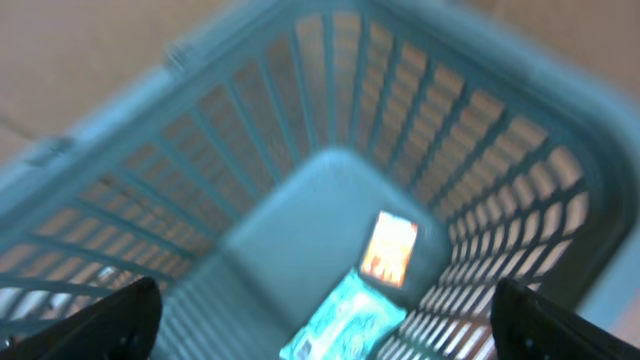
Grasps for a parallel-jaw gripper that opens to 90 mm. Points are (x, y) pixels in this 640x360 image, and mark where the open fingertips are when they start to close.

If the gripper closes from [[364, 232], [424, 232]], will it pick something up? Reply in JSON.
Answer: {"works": false, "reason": "blocked"}

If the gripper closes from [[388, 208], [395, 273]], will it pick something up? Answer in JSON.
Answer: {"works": false, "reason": "finger_hits_object"}

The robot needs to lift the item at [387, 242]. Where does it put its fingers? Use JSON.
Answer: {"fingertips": [[361, 241], [416, 261]]}

